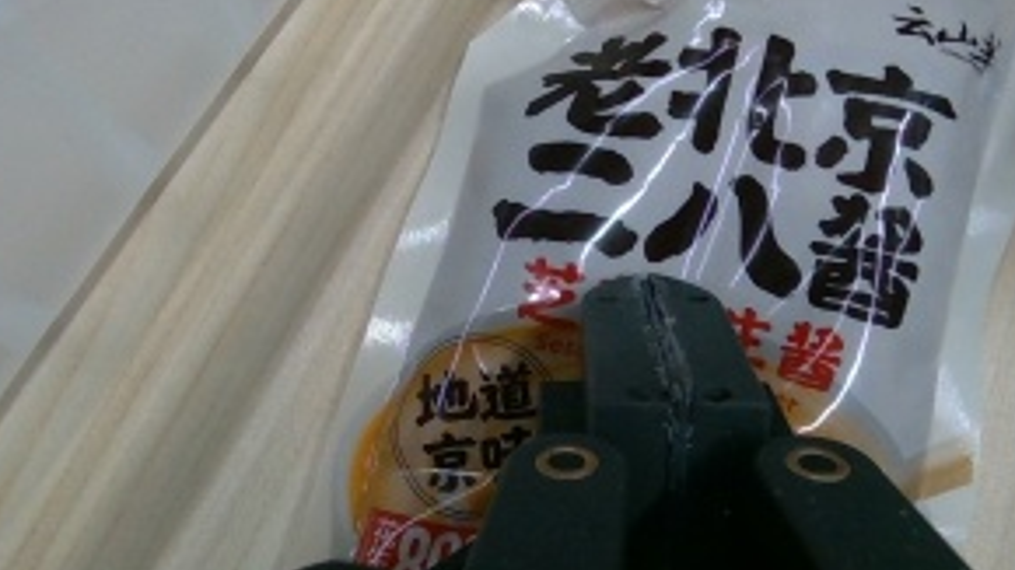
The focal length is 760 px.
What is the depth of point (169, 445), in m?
0.108
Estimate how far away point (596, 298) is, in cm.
8.9
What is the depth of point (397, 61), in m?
0.129
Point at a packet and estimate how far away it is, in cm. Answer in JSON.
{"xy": [750, 120], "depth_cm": 10.5}
